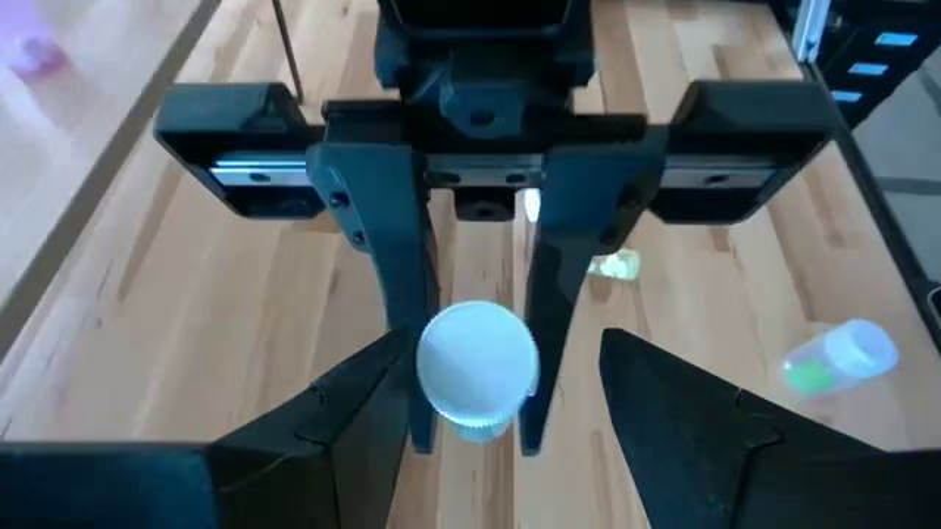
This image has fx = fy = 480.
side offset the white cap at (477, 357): left 9 millimeters
